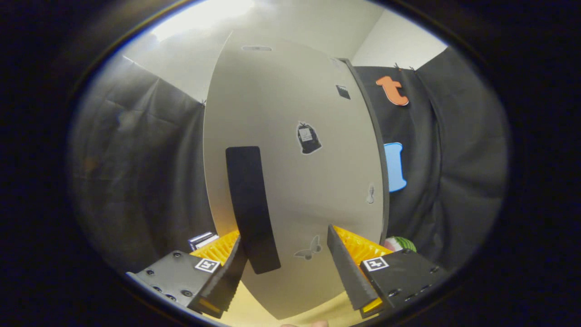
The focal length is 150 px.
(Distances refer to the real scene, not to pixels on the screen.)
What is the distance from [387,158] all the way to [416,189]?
28.3 cm

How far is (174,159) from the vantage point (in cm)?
64.6

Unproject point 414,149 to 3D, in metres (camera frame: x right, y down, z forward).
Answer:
(0.663, -0.127, 0.617)

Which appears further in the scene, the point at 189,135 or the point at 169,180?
the point at 189,135

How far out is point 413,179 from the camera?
62.4 cm

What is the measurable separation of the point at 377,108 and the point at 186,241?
138.3 centimetres

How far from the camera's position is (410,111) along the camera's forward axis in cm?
60.2

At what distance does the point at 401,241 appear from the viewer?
0.41m

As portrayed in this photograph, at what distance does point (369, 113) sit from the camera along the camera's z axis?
0.977 ft

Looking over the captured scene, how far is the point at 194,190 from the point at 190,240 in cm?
44.2

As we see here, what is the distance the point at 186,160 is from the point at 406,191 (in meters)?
1.30

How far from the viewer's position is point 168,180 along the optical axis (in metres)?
0.60

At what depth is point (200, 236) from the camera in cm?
46.7

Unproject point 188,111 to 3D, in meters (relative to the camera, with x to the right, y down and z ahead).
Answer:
(-0.732, -0.458, 0.761)

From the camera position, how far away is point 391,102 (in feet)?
2.08

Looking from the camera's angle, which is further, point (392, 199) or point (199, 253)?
point (392, 199)

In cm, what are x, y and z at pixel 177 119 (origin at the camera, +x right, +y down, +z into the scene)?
(-72.8, -35.4, 66.4)

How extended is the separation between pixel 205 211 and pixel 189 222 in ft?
0.48

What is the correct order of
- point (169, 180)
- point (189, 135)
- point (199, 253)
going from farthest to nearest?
point (189, 135) > point (169, 180) > point (199, 253)

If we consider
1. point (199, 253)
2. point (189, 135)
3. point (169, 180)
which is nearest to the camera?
point (199, 253)

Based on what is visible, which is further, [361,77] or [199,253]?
[361,77]

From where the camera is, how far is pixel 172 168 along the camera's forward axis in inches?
24.87

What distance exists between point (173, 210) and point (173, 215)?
0.096 ft
